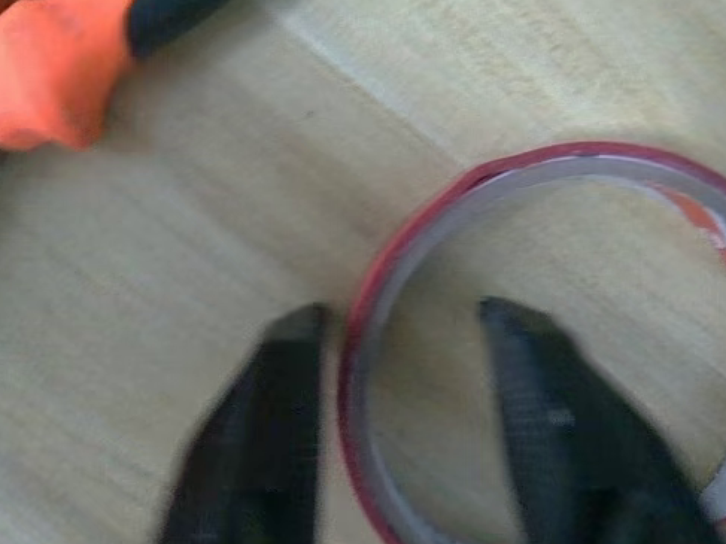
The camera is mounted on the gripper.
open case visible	nope
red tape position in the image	(600, 157)
